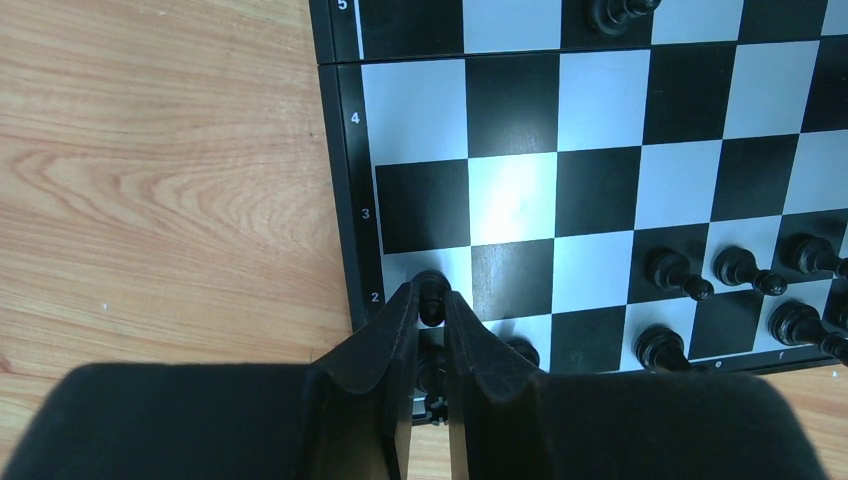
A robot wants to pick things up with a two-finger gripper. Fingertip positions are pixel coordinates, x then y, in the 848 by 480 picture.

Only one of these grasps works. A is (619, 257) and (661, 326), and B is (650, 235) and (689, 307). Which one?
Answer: B

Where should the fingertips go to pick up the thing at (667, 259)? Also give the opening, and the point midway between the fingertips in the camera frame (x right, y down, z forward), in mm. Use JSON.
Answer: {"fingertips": [[654, 242], [685, 302]], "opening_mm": 32, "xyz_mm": [93, 11, 166]}

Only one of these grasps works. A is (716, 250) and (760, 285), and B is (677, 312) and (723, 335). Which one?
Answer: A

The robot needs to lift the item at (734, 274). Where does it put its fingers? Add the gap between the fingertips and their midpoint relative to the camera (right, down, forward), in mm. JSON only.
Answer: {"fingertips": [[714, 292], [764, 241]], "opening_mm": 26, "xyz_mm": [121, 9, 168]}

